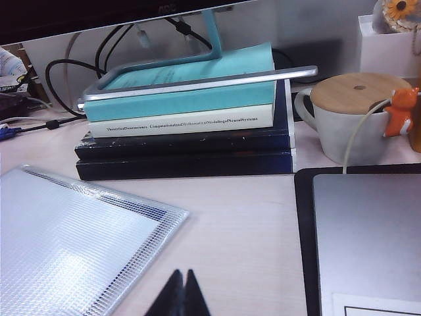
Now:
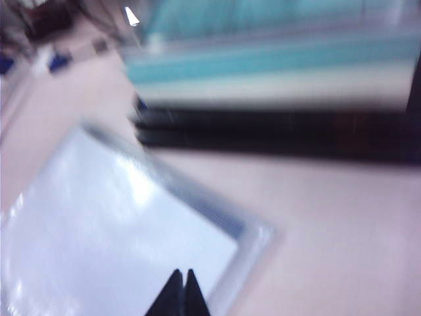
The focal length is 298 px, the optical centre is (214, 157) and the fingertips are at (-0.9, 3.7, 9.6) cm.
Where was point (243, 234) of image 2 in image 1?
[165, 217]
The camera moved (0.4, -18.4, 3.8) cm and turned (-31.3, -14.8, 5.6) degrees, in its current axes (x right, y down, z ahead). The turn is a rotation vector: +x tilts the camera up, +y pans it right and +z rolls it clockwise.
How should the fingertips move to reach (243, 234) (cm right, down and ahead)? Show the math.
Match in image 1: (165, 217)
Lens distortion: small
With the camera's turn undone = (165, 217) rotated by (31.3, 14.8, -5.6) degrees = (242, 49)
Shift in y = 49 − 234 = -185 px
Pixels from centre = 49 − 157 = -108 px
Depth = (focal length × move down − pixels from centre × move ahead) / shift = (298 × (-18.4) − (-108) × 3.8) / (-185) = (-5483.2 − (-410.4)) / (-185) = -5072.8 / (-185) = 27.4 cm
Right of the camera = (x − centre x) × depth / focal length = (243 − 214) × 27.4 / 298 = 2.7 cm
Down from the camera = (y − centre y) × depth / focal length = (234 − 157) × 27.4 / 298 = 7.1 cm
Offset = (right, down, depth) − fingertips = (2.7, 7.1, 27.4) − (-0.9, 3.7, 9.6) = (3.6, 3.4, 17.8) cm
Between the fingers? no
